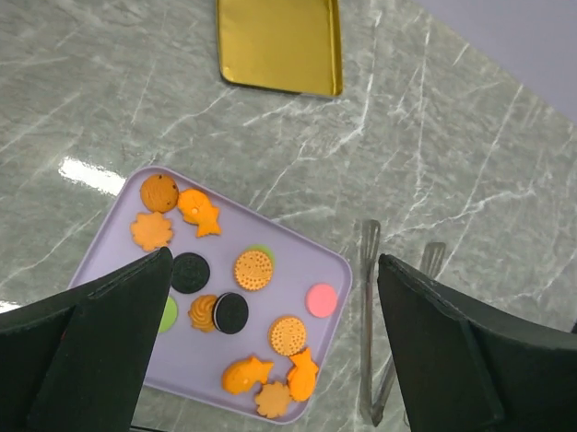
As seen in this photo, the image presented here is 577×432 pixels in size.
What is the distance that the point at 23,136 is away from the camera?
0.36 meters

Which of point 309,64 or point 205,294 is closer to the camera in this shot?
point 205,294

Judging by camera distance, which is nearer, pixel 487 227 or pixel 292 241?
pixel 292 241

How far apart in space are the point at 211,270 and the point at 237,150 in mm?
151

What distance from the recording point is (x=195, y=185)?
1.372 ft

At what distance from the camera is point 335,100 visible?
518 mm

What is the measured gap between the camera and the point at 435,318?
91 mm

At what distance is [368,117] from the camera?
538 mm

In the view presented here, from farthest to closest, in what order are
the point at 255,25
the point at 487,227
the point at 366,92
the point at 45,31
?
the point at 487,227 → the point at 366,92 → the point at 255,25 → the point at 45,31

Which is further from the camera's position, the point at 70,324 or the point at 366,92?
the point at 366,92

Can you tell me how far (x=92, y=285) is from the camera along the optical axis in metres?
0.10

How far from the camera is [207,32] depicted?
45.2 centimetres

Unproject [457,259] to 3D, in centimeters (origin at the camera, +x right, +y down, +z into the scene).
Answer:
(27.5, 7.0, 58.3)

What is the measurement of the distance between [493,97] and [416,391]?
0.70m

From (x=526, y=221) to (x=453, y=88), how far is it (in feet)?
0.92

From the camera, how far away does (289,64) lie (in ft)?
1.61

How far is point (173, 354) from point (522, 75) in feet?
2.50

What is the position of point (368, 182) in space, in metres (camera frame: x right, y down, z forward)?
(0.116, -0.048, 0.527)

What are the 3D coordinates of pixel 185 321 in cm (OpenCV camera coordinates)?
(-11.6, 11.9, 40.7)

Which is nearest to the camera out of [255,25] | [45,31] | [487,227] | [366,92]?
[45,31]

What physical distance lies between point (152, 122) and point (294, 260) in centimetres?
23.8

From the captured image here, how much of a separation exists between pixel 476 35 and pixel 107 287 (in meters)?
0.73

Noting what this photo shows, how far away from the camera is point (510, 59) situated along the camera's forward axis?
2.134 feet
